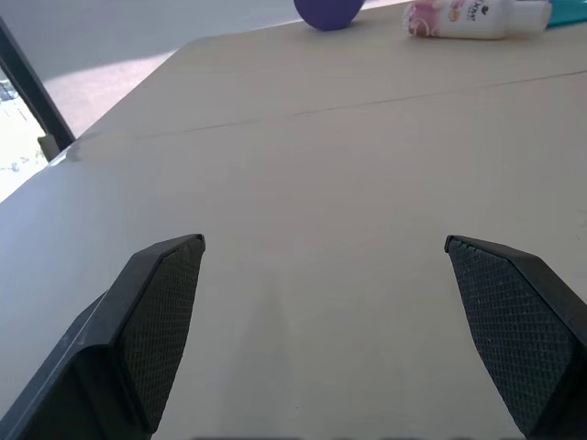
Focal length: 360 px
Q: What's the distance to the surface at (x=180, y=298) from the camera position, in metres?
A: Estimated at 0.083 m.
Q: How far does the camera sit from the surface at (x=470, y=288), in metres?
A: It's roughly 0.090 m from the lens.
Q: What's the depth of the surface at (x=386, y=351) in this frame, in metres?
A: Around 0.111 m.
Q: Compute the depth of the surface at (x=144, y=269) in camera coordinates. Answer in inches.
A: Its depth is about 2.9 in.
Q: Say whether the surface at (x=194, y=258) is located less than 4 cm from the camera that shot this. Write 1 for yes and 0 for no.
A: 0
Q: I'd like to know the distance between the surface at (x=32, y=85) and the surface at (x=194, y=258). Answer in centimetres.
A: 100.7 cm
